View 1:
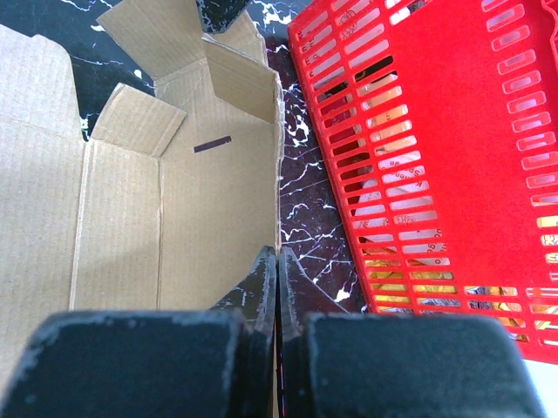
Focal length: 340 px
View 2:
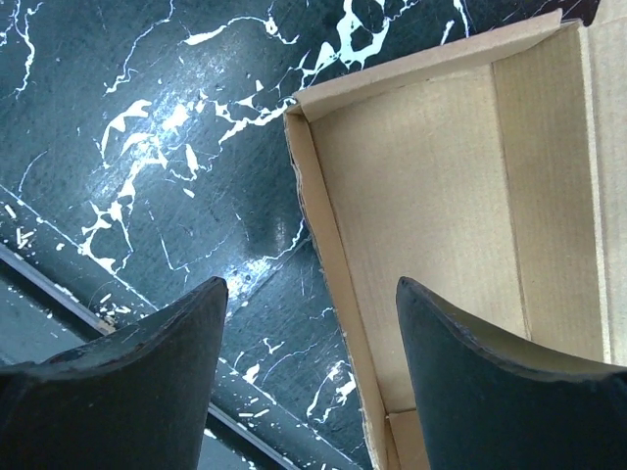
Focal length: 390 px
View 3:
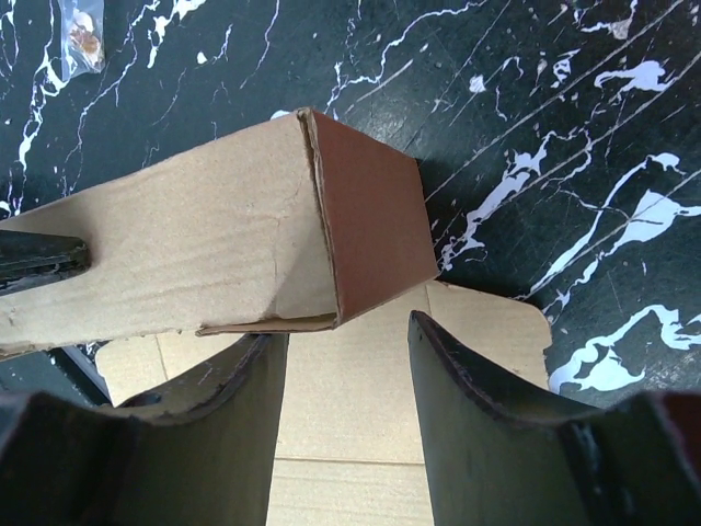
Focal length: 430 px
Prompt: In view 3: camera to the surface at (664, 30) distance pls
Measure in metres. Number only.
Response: 0.141

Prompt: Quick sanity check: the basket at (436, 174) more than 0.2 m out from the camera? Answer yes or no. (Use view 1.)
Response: Yes.

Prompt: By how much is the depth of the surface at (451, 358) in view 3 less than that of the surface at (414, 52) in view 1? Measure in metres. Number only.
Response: 0.200

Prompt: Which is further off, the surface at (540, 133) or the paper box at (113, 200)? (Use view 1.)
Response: surface at (540, 133)

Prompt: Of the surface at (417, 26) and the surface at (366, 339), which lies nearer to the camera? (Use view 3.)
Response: surface at (417, 26)

